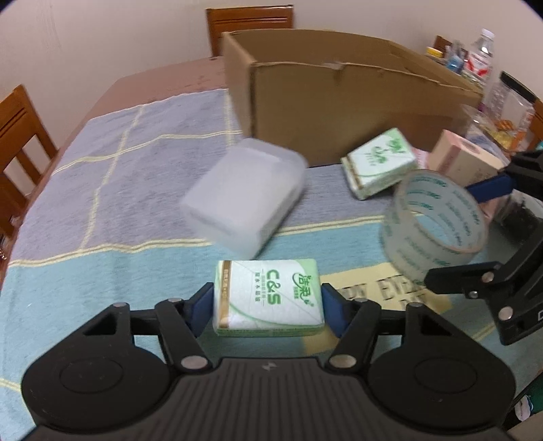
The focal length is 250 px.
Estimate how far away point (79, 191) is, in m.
0.225
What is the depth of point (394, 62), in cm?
32.7
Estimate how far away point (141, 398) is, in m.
0.043
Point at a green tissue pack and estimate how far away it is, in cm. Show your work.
Position in the image: (261, 297)
Edges: (214, 299), (321, 297)
Span in the image = sqrt((321 - 214)^2 + (299 - 297)^2) = 107 px
True span: about 5.9 cm
Distance = focal length * true span / span in the image = 250 * 5.9 / 107 = 13.8 cm
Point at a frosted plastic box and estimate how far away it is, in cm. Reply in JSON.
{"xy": [242, 199], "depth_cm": 16.1}
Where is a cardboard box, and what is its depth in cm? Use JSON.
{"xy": [457, 158], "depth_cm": 16.0}
